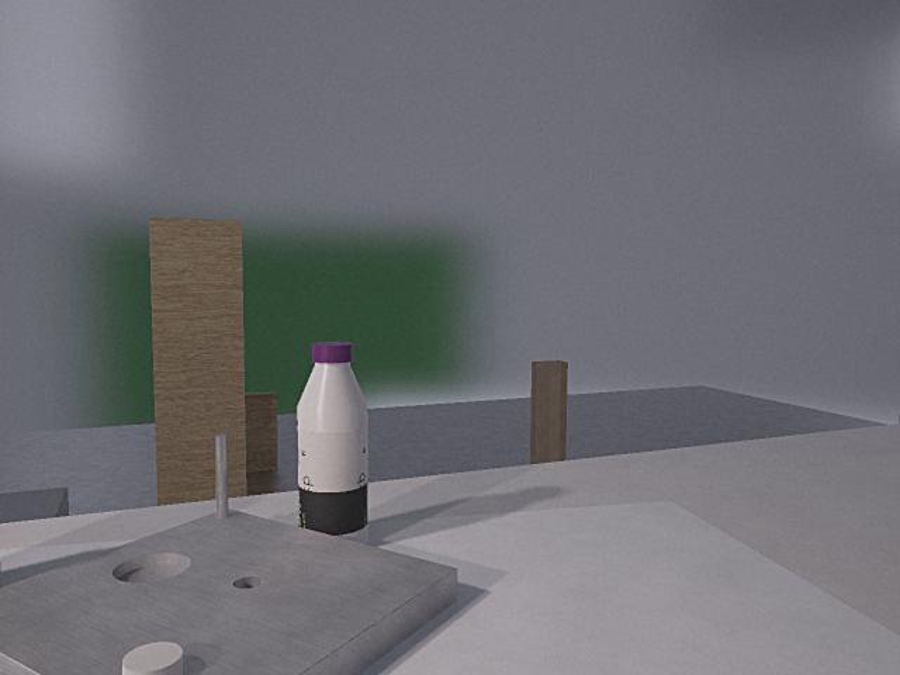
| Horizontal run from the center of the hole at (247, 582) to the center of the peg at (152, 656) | 0.10 meters |
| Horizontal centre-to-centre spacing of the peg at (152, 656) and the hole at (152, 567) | 0.13 meters |
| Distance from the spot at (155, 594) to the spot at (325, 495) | 0.14 meters |
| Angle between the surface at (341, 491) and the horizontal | 90° |
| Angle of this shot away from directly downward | 85° |
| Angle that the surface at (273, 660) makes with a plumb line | 90° |
